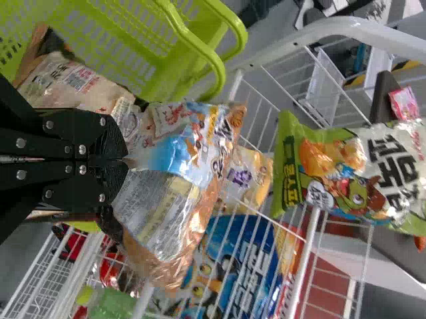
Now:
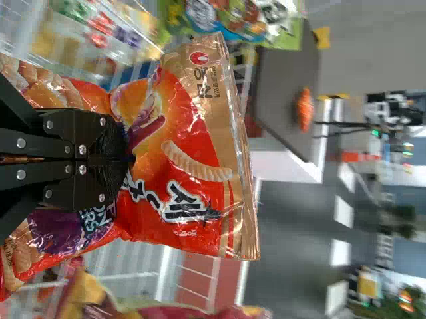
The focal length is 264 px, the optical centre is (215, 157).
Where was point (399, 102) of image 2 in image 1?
out of view
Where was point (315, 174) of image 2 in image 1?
out of view
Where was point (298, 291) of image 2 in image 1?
out of view
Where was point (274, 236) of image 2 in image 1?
out of view
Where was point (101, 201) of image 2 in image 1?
on the gripper
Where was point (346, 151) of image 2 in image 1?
out of view
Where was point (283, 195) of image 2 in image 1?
[387, 302]
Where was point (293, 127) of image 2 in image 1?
[406, 243]
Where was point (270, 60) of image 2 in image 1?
hidden
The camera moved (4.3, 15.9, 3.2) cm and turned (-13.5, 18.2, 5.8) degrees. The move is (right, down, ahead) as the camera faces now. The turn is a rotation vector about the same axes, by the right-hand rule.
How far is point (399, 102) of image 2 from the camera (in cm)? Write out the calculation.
Match in image 1: out of view, so can't triangulate
Depth by eye ≈ 686.1 cm
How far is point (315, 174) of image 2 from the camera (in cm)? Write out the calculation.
Match in image 1: out of view, so can't triangulate
Depth by eye ≈ 210.2 cm
